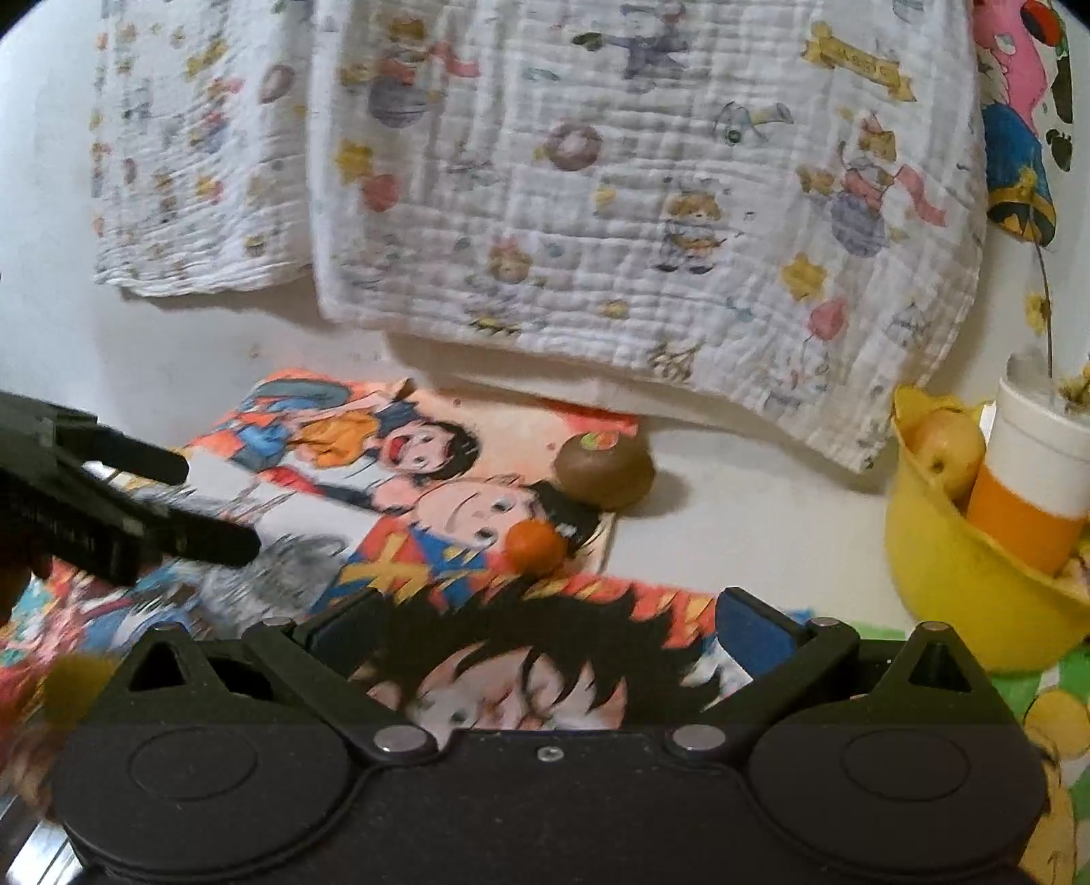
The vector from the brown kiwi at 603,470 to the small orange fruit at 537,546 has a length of 0.068 m.
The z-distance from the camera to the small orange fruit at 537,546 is 0.271 m.
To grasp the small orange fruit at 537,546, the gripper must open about 0.036 m.
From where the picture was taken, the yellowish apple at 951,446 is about 0.231 m away.
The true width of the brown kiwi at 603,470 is 0.066 m.
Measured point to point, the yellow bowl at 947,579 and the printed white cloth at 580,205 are 0.306 m apart.
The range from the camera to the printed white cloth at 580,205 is 0.293 m.
